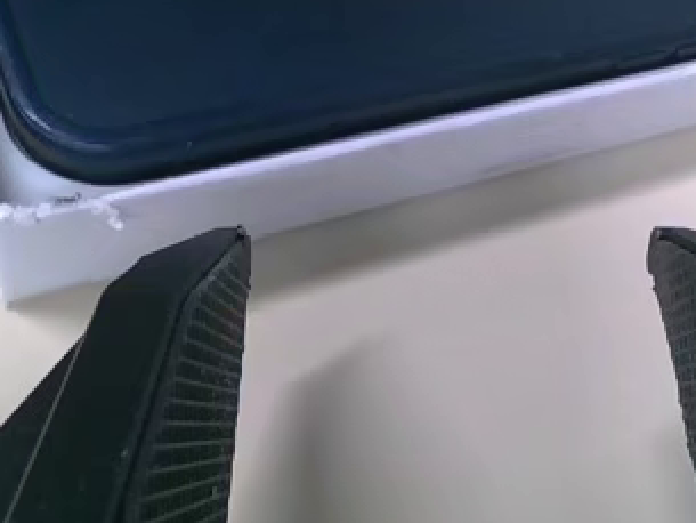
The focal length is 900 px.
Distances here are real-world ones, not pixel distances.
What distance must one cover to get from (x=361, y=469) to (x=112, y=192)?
4.9 centimetres

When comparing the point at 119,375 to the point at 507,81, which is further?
the point at 507,81

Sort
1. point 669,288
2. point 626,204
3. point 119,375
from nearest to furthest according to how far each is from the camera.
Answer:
point 119,375, point 669,288, point 626,204

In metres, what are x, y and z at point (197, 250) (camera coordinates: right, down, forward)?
(-0.015, -0.001, 0.092)

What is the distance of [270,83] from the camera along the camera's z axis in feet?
0.404

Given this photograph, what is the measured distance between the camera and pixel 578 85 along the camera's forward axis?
0.147m

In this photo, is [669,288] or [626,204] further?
[626,204]

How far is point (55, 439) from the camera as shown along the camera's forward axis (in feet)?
0.212

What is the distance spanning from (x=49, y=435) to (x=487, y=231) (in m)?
0.097

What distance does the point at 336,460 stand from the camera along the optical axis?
0.401 feet

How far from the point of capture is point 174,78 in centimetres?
12.1

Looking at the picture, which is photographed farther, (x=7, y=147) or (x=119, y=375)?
(x=7, y=147)

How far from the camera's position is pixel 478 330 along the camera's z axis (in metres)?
0.138

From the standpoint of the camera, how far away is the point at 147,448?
0.064m

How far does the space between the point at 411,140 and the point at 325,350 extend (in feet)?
0.108

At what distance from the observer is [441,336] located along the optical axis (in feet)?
0.446

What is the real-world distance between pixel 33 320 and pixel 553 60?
0.287 ft

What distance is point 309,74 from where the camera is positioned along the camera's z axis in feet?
0.412

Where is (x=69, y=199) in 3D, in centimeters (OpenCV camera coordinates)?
(-3.4, -0.8, 11.2)

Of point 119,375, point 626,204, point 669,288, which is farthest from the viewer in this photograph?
point 626,204

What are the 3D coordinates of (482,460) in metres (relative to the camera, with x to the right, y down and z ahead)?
(0.019, 0.027, 0.126)

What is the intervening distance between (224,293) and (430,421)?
49mm
